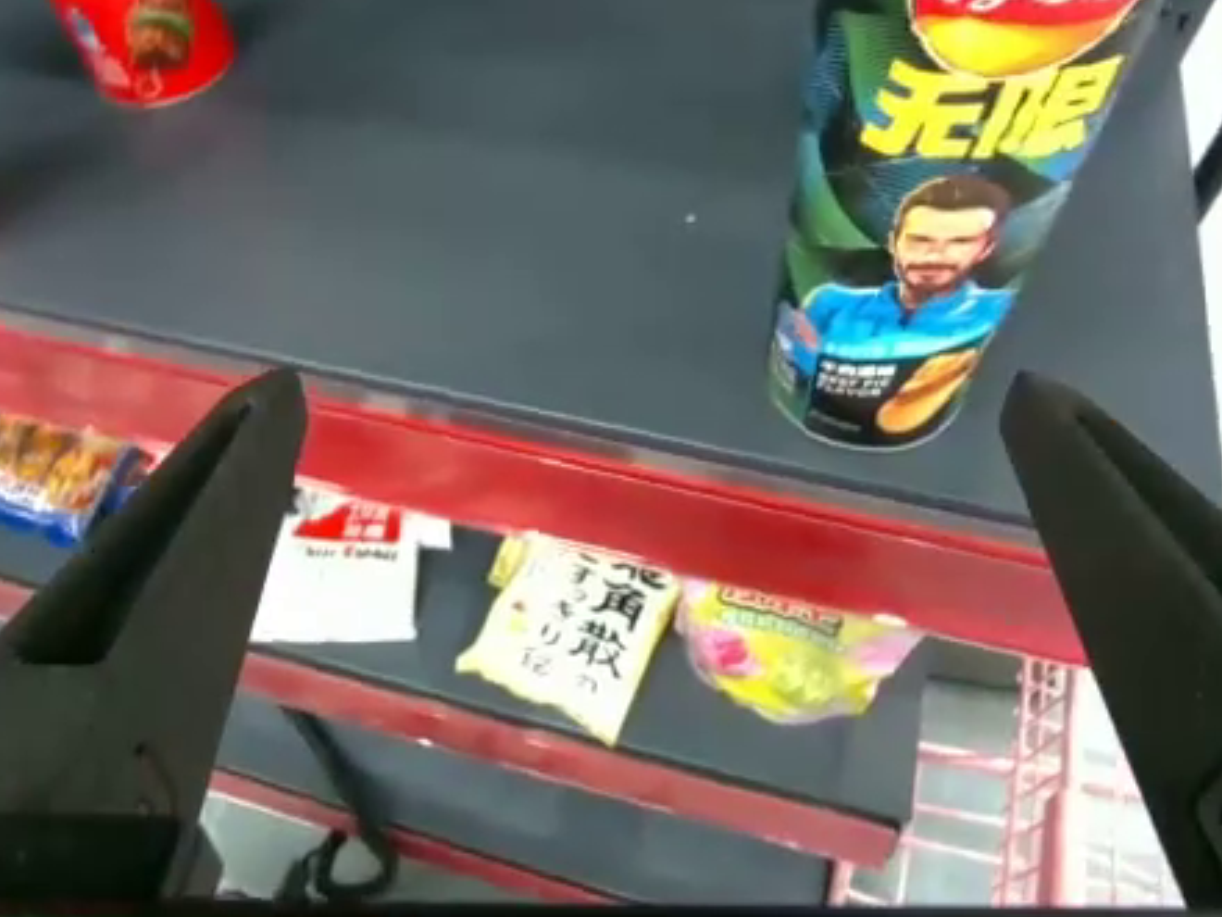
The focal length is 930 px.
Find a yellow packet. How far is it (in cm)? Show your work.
Position in the image: (562, 648)
Edges: (498, 596), (647, 663)
Size in pixels = √((647 - 498)² + (663 - 596)²) = 163 px
True size ≈ 12.3 cm
Distance = focal length · true size / size in pixels = 930 · 12.3 / 163 = 70.2 cm
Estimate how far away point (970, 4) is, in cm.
17.2
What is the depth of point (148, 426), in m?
0.362
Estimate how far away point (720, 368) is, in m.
0.320
